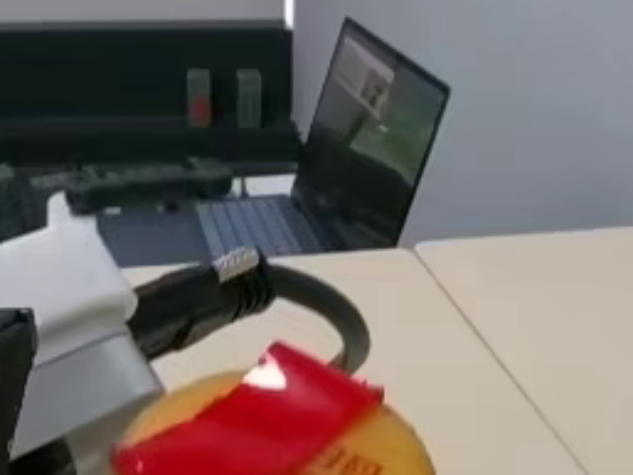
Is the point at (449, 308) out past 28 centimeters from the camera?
Yes.

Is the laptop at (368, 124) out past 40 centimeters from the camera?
Yes.

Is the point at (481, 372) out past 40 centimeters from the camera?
Yes.

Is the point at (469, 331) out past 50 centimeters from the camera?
Yes.

